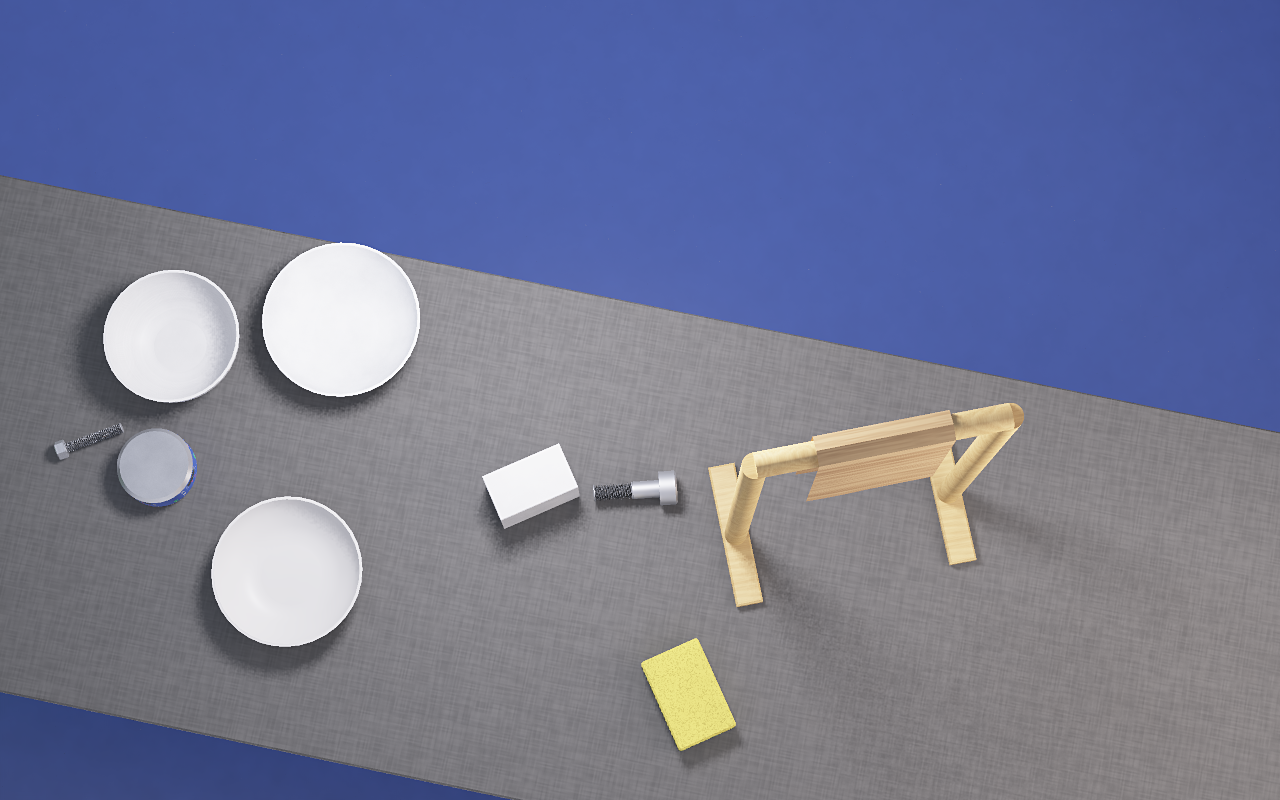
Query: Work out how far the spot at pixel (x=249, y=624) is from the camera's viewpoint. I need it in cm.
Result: 261cm.
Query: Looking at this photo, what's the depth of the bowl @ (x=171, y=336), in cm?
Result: 270cm.
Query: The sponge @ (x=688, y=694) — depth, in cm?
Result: 259cm.
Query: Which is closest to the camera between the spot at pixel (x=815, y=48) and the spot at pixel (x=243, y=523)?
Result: The spot at pixel (x=243, y=523).
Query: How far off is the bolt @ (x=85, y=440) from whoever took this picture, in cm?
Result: 266cm.
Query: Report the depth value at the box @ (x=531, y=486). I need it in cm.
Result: 260cm.
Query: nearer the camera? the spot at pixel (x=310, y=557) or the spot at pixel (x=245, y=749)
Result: The spot at pixel (x=310, y=557).
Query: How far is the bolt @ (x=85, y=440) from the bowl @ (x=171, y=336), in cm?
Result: 15cm.
